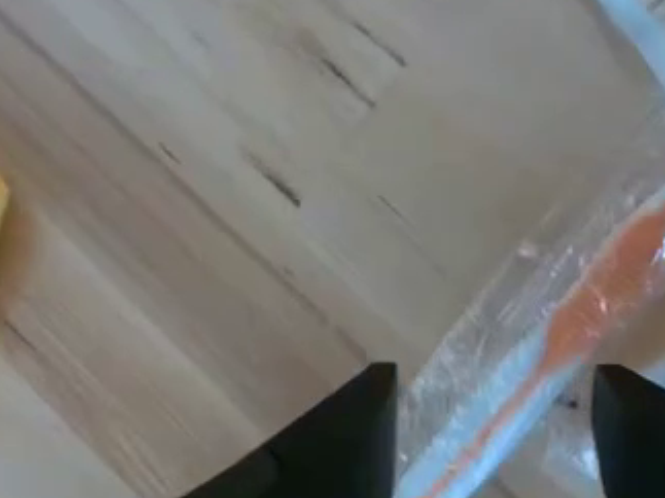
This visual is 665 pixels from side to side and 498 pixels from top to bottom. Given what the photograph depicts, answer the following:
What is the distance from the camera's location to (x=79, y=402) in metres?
0.183

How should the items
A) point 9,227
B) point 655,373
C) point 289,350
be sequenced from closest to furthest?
point 655,373 → point 289,350 → point 9,227

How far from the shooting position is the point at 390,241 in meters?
0.137

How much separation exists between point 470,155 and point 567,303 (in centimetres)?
3.4

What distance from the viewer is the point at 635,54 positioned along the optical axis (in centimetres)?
11.0

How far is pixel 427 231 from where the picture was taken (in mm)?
133

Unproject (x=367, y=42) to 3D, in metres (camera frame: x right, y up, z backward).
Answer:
(0.007, 0.040, -0.131)

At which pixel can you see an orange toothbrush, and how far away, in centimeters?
(600, 295), 11.7 centimeters

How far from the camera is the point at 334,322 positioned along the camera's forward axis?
5.75 inches

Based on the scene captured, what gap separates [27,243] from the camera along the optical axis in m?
0.180

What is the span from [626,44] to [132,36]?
0.341 ft

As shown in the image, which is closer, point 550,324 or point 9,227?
point 550,324

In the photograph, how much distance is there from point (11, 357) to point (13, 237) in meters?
0.034

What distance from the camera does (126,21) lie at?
0.507 feet

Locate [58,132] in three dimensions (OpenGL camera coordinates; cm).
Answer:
(-6.3, 2.7, -16.9)

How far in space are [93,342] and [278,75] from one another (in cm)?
8.5

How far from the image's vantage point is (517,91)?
0.120m

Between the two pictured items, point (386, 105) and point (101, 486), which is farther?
point (101, 486)
